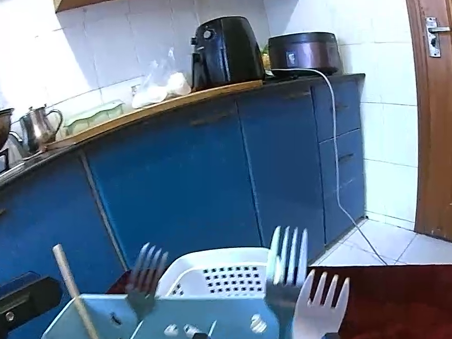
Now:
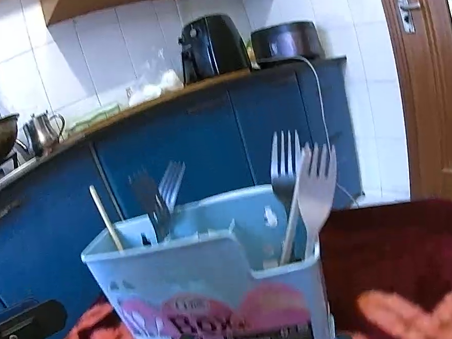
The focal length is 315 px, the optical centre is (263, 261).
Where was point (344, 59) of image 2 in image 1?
[362, 76]
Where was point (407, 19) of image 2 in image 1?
[433, 42]
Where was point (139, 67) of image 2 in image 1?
[146, 65]
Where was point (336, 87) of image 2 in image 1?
[351, 105]
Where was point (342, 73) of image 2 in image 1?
[359, 91]
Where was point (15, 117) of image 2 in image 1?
[9, 111]
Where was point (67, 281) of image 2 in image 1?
hidden
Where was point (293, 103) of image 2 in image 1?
[304, 119]
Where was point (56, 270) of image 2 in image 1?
hidden
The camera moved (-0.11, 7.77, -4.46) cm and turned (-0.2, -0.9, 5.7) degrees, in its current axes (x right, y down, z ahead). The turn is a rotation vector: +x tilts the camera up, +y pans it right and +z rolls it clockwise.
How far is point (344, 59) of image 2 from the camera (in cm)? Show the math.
Match in image 1: (362, 76)
Lens distortion: too large to triangulate
Depth by eye: about 127.1 cm
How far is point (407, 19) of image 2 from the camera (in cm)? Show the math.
Match in image 1: (433, 42)
Lens distortion: too large to triangulate
Depth by eye: about 93.3 cm
